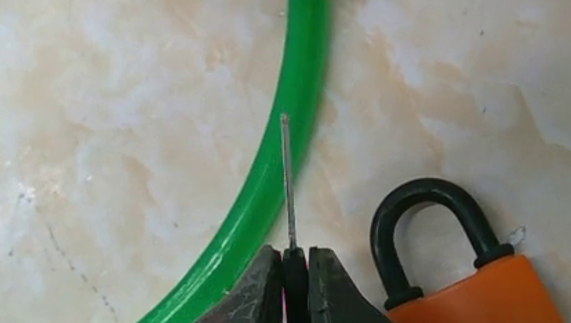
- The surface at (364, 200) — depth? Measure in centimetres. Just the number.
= 17.6
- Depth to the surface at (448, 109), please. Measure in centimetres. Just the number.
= 17.1
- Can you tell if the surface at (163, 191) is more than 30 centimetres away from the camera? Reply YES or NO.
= NO
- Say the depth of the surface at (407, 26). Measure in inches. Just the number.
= 7.1
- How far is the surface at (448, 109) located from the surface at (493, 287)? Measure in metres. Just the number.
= 0.055
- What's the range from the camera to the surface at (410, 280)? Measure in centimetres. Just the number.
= 16.6
